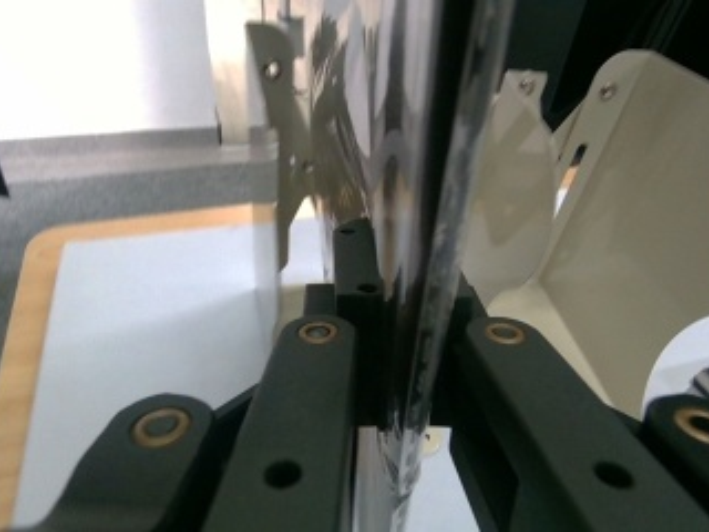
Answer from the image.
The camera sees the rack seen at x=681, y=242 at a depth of 239 millimetres.
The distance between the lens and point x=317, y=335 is 77 millimetres.
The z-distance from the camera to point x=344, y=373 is 67 millimetres.
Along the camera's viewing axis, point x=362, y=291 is 87 millimetres out.
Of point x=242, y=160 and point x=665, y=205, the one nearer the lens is point x=665, y=205.
